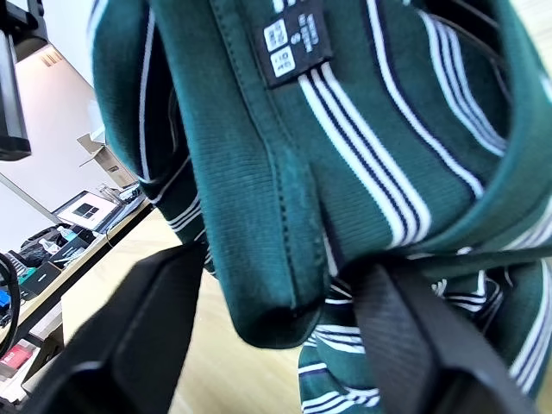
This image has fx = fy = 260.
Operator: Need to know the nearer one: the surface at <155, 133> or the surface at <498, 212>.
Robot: the surface at <498, 212>
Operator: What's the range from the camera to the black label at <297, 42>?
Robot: ~0.074 m
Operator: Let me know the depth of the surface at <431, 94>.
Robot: ~0.074 m
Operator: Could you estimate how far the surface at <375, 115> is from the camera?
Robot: ~0.075 m
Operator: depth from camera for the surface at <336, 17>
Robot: ~0.074 m
